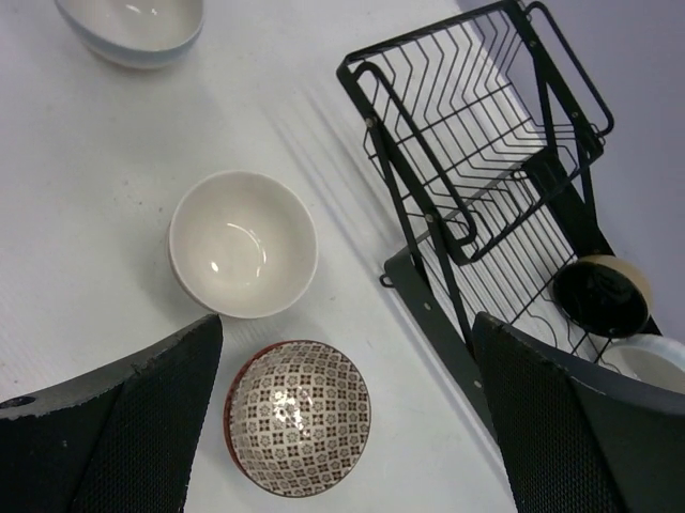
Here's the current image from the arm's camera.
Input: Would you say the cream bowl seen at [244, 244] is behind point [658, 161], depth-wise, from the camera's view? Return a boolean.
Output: False
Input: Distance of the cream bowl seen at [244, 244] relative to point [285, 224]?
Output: Best guess: 0.050 m.
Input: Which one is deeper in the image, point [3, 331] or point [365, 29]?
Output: Point [365, 29] is further away.
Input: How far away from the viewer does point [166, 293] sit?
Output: Roughly 0.363 m.
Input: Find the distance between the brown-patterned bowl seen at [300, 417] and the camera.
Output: 0.347 m, roughly.
